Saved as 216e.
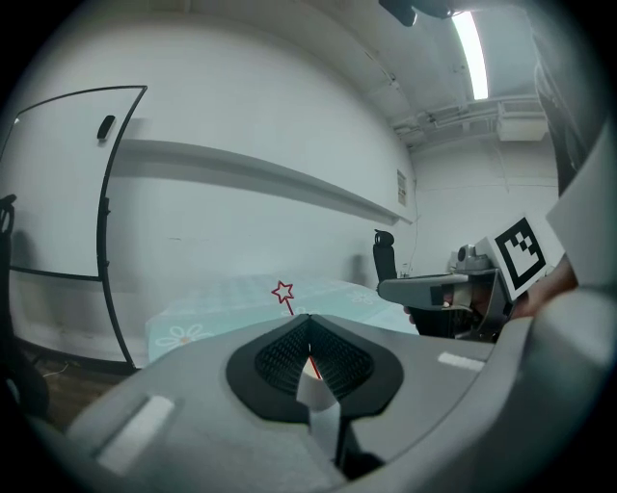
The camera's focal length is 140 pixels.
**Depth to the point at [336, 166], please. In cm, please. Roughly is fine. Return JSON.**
{"value_cm": 114}

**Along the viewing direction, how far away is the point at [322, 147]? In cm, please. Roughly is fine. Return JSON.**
{"value_cm": 104}

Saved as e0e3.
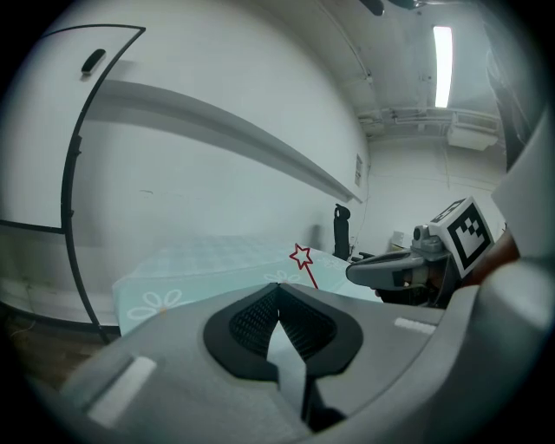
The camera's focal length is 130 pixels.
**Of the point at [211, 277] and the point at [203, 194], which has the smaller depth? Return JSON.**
{"value": "point at [211, 277]"}

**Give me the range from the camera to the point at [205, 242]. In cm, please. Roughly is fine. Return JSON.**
{"value_cm": 66}

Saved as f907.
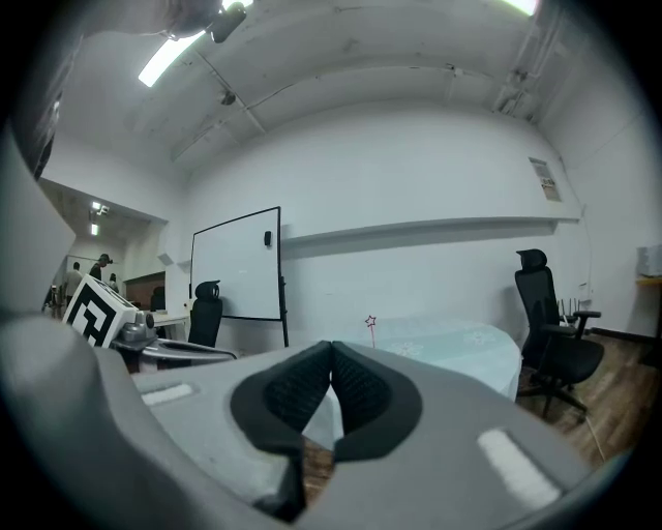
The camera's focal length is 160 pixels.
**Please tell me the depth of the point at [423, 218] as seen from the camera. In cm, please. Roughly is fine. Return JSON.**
{"value_cm": 106}

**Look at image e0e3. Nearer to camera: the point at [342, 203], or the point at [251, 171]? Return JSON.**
{"value": "point at [251, 171]"}

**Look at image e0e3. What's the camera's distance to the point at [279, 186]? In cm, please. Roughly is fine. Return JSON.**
{"value_cm": 111}

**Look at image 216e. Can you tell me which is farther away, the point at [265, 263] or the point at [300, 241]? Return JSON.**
{"value": "point at [300, 241]"}

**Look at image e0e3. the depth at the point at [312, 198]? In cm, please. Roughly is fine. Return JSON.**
{"value_cm": 147}

